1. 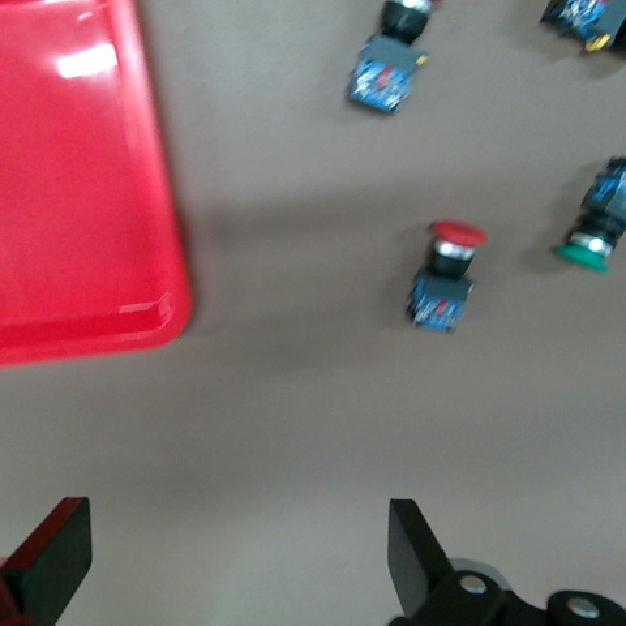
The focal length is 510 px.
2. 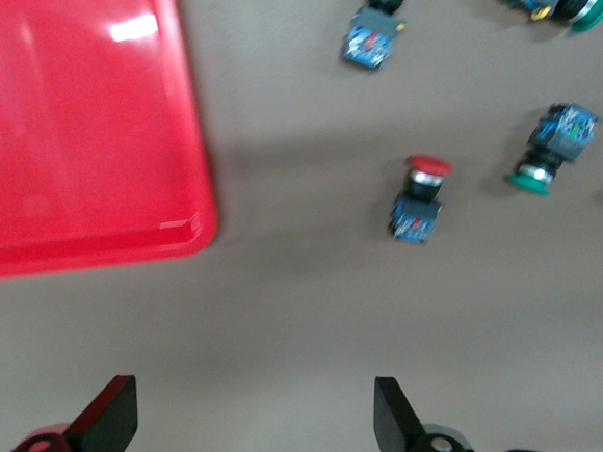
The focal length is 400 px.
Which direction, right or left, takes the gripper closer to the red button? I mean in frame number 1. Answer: right
